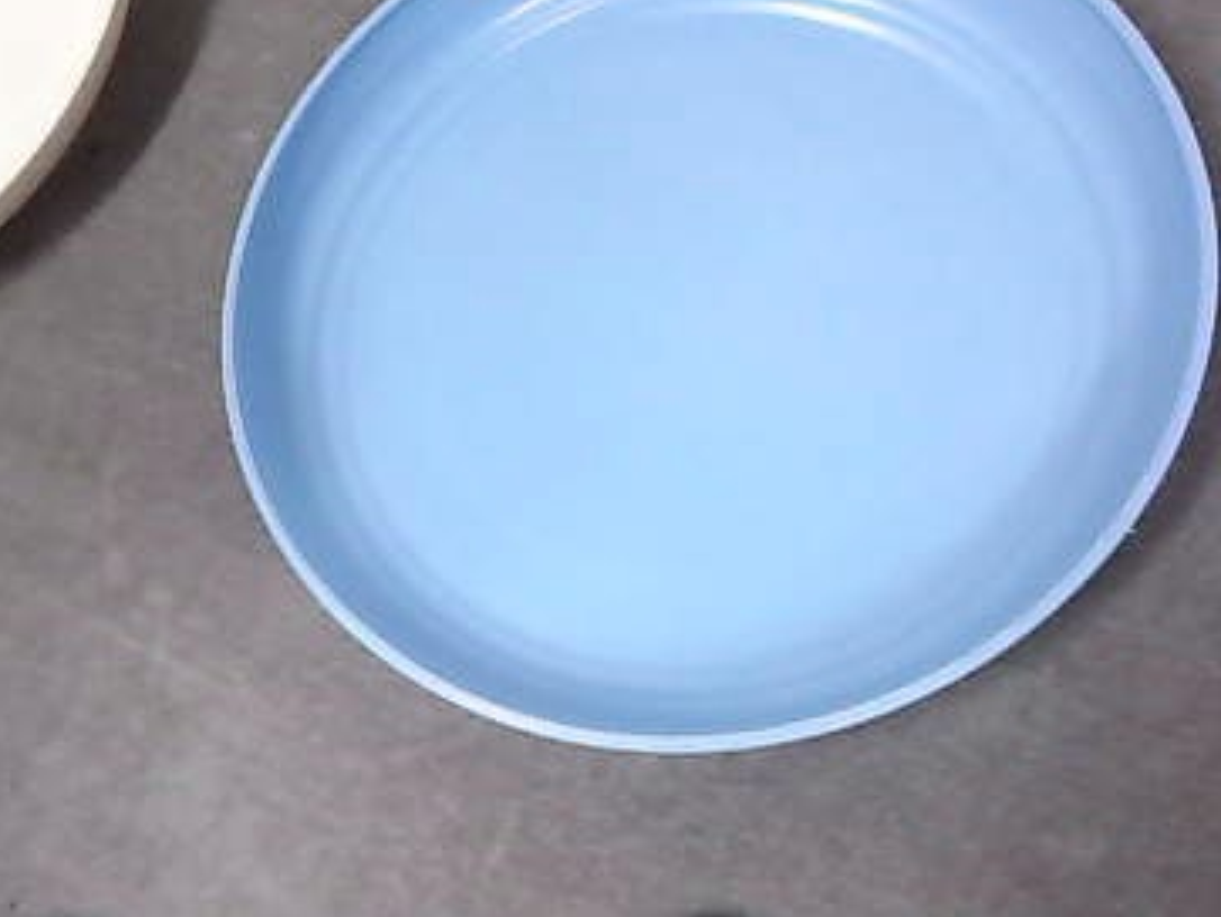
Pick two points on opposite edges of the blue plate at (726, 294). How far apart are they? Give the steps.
True span ≈ 20.0 cm
Edge pixels: (224, 306), (1219, 306)
Apparent span = 1219 − 224 = 995 px
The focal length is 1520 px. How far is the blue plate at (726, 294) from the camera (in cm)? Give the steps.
Distance = focal length × true span ÷ apparent span = 1520 × 20.0 ÷ 995 = 30.6 cm
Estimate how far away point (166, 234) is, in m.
0.381
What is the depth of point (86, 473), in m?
0.368
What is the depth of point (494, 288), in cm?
34.9
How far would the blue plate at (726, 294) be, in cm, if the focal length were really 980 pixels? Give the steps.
Distance = focal length × true span ÷ apparent span = 980 × 20.0 ÷ 995 = 19.7 cm
